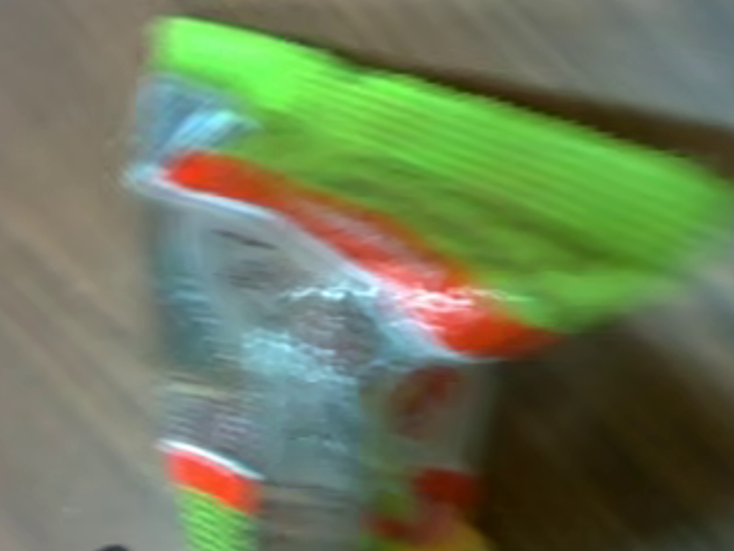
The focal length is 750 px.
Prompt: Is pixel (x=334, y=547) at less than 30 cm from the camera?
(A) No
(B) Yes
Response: (B)

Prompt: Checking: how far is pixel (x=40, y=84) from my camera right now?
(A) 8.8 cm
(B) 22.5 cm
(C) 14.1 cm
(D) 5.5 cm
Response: (B)

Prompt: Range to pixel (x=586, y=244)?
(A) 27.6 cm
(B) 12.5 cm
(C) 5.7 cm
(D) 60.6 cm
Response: (B)

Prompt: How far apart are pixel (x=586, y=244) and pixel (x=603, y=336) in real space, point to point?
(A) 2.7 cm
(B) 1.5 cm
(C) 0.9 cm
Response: (A)

